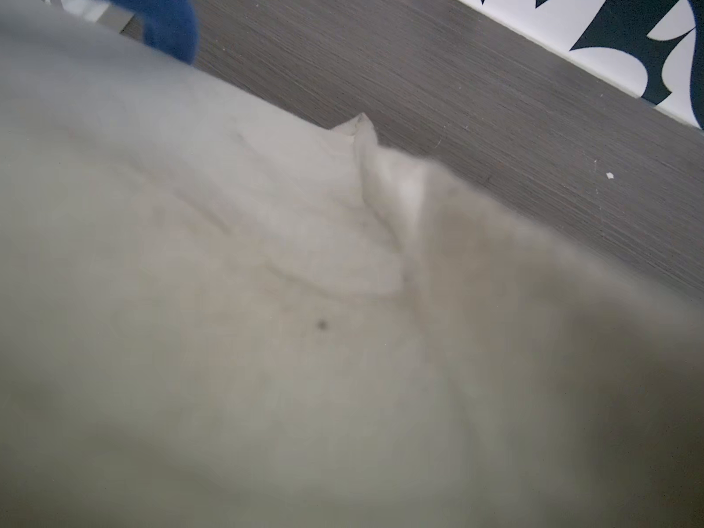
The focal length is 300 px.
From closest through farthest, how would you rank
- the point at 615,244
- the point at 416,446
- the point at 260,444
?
the point at 260,444
the point at 416,446
the point at 615,244

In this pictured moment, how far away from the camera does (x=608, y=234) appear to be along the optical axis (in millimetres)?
292

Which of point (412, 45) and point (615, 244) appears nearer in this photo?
point (615, 244)

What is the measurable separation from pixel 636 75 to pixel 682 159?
108mm

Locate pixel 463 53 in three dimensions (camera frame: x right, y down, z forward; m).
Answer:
(0.132, -0.232, 0.352)

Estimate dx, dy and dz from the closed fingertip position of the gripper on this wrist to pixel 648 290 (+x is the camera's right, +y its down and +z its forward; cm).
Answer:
(27.6, -2.9, 18.2)

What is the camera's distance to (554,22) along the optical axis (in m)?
0.36

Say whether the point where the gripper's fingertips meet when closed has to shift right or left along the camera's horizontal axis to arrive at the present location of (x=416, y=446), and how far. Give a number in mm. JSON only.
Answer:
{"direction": "right", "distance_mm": 40}

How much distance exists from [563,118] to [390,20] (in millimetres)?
230

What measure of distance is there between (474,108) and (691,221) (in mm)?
238

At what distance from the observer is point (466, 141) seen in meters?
0.32

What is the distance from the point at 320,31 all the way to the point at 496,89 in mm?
218

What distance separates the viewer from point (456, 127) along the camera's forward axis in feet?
1.06

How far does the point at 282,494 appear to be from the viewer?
14.2 cm

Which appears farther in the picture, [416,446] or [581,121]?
[581,121]

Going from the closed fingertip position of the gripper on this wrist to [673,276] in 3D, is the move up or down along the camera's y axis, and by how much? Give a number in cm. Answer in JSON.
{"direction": "up", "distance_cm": 4.1}

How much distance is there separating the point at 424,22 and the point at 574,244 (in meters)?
0.30

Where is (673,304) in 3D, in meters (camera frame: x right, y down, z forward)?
(0.294, 0.034, 0.272)

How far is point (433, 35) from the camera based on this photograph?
0.36 metres

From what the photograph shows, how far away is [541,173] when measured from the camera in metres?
0.31

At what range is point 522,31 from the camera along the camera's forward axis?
0.37 metres

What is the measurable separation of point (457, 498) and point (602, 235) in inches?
12.86

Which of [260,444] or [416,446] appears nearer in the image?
[260,444]

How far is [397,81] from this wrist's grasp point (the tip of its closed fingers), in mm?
349

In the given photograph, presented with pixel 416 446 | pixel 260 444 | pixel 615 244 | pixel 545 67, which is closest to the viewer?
pixel 260 444

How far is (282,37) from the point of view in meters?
0.35

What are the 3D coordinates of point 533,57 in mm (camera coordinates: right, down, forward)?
(216, -229, 355)
